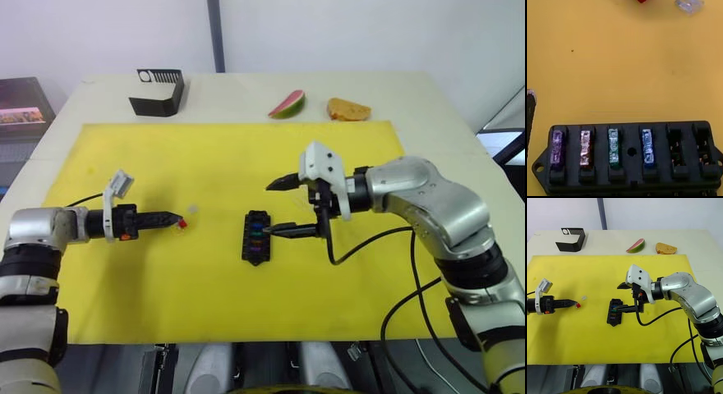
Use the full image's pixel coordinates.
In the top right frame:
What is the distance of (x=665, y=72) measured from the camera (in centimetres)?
23.7

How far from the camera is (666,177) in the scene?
181 mm

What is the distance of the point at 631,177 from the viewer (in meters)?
0.181

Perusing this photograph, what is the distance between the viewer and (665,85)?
0.232m

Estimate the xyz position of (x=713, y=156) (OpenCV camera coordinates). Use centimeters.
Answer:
(4.8, 3.2, 18.4)

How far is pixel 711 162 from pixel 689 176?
0.015 meters

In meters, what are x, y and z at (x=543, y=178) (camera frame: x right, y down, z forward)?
(-0.046, 0.045, 0.188)

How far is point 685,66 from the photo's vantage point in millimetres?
239

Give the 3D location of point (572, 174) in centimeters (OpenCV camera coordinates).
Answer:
(-2.9, 4.2, 18.2)

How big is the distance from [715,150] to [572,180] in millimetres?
80

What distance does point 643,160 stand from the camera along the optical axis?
0.598 feet

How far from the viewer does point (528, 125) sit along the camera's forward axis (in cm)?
9.9

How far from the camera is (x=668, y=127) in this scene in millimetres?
192

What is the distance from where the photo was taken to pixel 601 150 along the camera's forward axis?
0.623 feet
